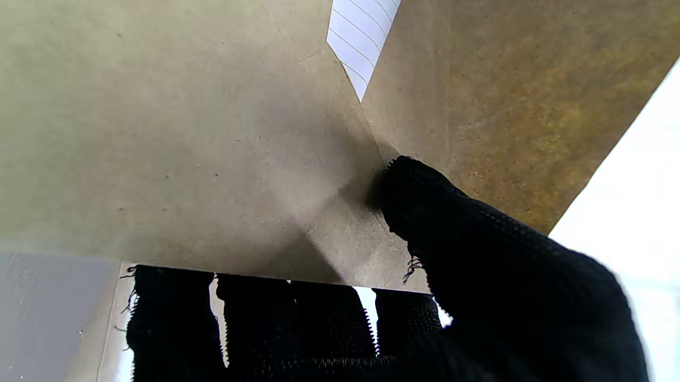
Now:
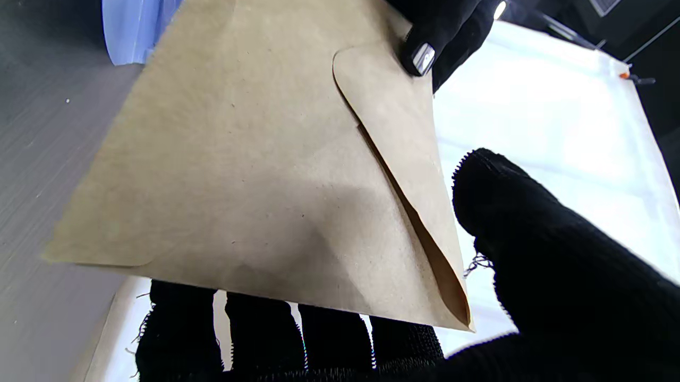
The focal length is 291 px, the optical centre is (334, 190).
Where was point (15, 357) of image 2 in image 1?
[33, 305]
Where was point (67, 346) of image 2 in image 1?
[85, 290]
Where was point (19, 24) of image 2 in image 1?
out of view
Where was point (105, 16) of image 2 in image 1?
out of view
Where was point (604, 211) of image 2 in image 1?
[626, 145]
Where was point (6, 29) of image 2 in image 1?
out of view
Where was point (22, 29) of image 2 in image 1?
out of view
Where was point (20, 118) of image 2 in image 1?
out of view
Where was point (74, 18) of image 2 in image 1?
out of view
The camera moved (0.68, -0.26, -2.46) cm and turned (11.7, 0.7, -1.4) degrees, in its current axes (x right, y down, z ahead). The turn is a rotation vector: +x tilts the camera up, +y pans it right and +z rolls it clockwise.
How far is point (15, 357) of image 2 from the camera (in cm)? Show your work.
Match in image 1: (33, 305)
Lens distortion: too large to triangulate
Estimated depth ≈ 27.0 cm
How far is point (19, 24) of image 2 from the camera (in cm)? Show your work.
Match in image 1: out of view, so can't triangulate
Estimated depth ≈ 18.7 cm
